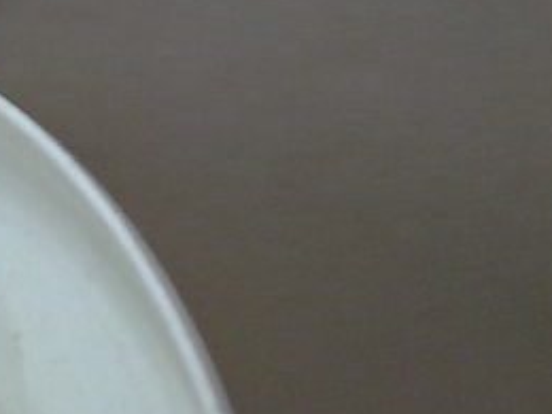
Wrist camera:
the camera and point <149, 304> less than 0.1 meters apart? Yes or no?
no
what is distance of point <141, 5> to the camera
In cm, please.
~20.3 centimeters
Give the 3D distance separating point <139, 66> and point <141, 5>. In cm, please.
~1.3 centimeters
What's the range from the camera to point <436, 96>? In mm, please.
~198 millimeters
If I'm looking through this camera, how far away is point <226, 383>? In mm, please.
~203 millimeters
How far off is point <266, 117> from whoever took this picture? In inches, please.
~8.0 inches
